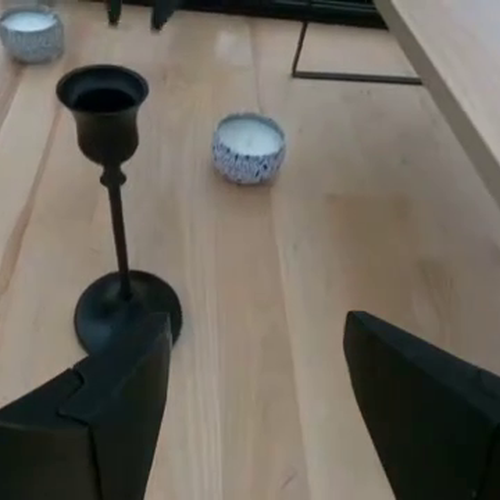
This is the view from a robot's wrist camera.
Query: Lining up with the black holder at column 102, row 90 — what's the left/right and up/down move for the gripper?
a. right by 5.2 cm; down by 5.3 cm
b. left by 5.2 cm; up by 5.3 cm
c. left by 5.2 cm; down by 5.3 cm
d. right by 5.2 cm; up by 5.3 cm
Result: b
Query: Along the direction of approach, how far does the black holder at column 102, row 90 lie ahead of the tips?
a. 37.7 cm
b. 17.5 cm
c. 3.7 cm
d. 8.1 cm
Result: d
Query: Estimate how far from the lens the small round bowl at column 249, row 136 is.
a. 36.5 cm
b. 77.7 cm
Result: a
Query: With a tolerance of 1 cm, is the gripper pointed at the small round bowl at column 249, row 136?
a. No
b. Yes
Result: a
